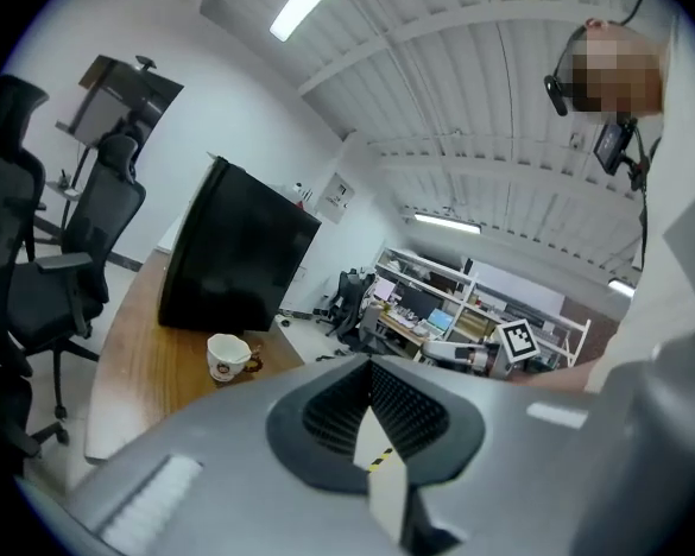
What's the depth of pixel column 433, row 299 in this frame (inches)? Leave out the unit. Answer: 101.6
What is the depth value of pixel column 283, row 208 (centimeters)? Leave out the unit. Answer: 50.8
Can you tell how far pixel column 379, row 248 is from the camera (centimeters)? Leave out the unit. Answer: 366.6
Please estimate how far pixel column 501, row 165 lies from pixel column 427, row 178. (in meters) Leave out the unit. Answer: 1.267
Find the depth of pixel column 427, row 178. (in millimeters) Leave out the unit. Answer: 2490
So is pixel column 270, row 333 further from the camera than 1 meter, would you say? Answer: no
